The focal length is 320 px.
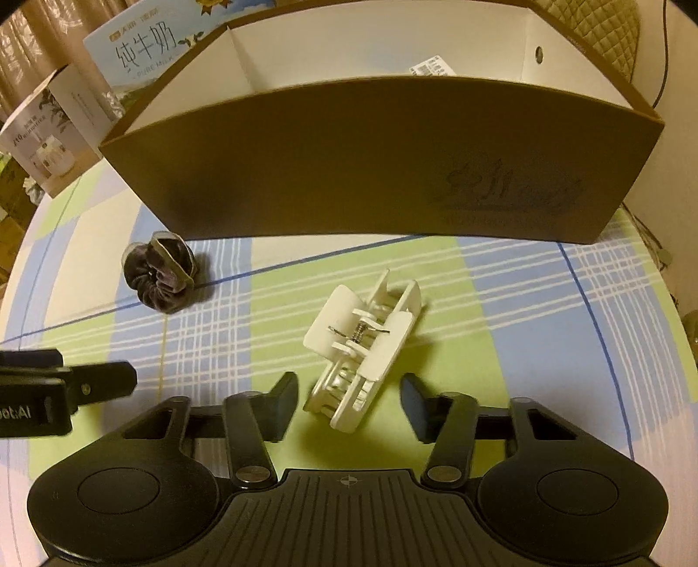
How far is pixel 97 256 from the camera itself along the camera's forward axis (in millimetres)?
271

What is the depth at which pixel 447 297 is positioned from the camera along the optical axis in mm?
190

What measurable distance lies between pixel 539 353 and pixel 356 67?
0.34 m

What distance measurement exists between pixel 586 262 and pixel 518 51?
0.26 metres

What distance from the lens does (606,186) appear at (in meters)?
0.13

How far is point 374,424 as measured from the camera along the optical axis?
0.17m

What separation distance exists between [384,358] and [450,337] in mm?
71

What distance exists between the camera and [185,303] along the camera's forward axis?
22.0 centimetres

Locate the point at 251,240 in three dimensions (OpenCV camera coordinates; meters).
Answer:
(-0.073, -0.046, 0.235)

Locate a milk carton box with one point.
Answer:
(144, 48)

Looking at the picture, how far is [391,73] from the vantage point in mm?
307

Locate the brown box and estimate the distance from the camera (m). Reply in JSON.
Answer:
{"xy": [371, 162], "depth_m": 0.157}

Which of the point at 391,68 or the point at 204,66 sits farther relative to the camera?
the point at 391,68

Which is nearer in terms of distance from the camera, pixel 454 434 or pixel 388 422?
pixel 454 434

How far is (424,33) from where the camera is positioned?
0.822 ft

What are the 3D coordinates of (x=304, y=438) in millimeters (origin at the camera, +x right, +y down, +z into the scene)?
(-24, 75, 168)

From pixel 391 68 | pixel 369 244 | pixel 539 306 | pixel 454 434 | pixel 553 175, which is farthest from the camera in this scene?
pixel 391 68

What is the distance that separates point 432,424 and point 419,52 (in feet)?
1.19

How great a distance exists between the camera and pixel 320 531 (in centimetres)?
4.3
